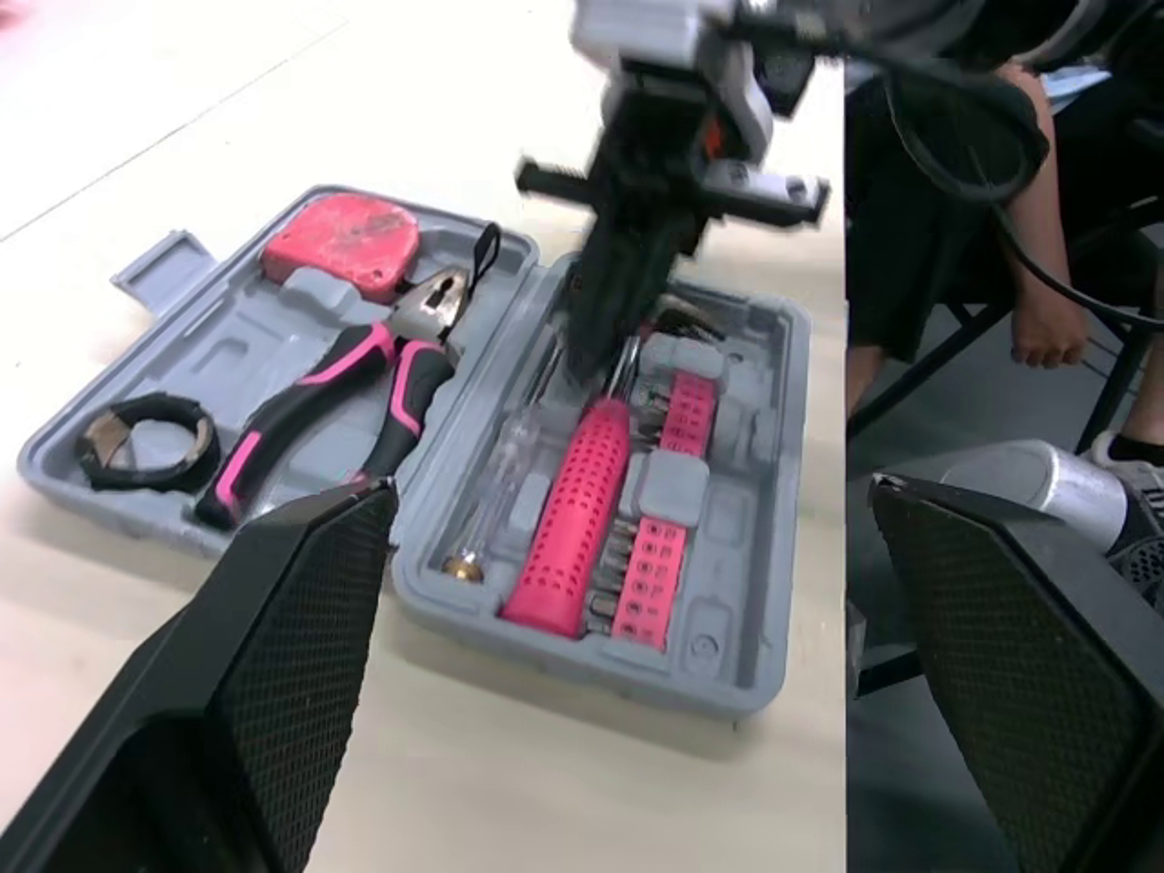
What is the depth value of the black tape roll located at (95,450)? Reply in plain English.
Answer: Along the camera's viewing axis, the black tape roll located at (95,450) is 236 millimetres out.
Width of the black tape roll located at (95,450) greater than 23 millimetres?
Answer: Yes
